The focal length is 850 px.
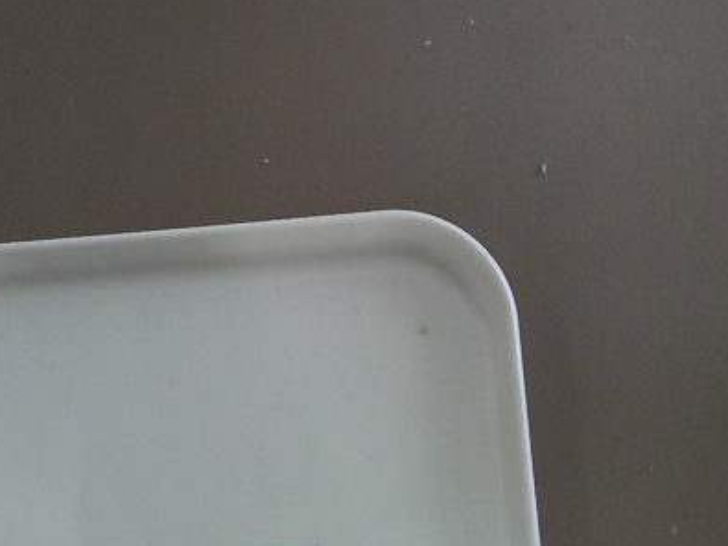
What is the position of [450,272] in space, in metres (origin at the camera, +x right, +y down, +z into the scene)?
(0.025, 0.000, 0.254)

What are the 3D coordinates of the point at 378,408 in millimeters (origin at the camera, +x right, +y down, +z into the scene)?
(4, 40, 251)

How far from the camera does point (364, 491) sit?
0.25m

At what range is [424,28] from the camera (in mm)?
273

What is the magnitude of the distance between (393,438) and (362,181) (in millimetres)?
79

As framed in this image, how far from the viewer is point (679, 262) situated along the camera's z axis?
0.26m

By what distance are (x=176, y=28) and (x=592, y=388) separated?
171 mm

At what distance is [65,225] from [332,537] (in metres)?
0.13

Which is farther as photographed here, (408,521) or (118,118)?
(118,118)

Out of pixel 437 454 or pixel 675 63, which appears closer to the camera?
pixel 437 454

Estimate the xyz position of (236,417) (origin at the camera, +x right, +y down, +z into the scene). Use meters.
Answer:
(-0.038, 0.043, 0.251)

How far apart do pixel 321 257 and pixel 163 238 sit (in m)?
0.05

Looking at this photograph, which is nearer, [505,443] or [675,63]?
[505,443]

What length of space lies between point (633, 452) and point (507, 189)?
3.35 inches

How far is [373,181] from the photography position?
0.27 meters

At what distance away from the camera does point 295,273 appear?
258 millimetres

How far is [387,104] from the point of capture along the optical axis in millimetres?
269

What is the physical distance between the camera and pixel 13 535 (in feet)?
0.81

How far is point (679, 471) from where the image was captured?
0.25 metres

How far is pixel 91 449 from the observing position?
0.822 feet

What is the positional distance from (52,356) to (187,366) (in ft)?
0.14
